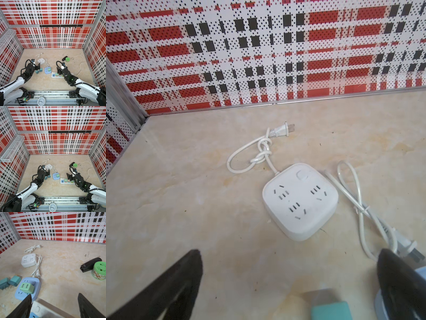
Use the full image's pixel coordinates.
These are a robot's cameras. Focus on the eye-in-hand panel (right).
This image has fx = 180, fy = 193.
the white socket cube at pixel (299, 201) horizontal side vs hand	Right.
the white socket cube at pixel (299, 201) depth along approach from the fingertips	15.0 cm.
